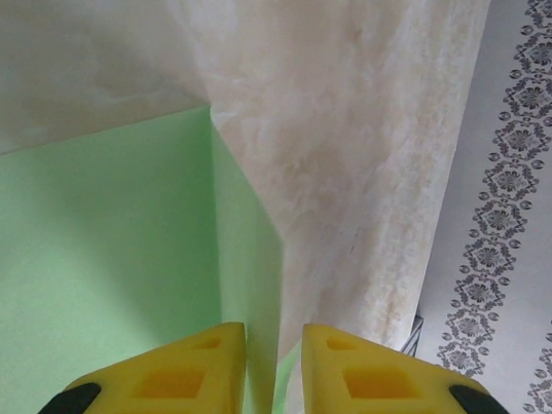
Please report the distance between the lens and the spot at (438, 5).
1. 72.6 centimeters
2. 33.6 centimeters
2
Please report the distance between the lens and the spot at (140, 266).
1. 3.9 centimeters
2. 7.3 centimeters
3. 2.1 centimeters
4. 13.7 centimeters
4
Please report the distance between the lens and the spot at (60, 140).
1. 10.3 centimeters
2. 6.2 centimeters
1
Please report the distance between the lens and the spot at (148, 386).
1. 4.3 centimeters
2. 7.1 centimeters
2
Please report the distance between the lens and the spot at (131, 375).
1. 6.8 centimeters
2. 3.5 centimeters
1
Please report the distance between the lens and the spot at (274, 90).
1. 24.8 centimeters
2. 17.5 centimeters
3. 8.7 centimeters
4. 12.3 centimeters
2
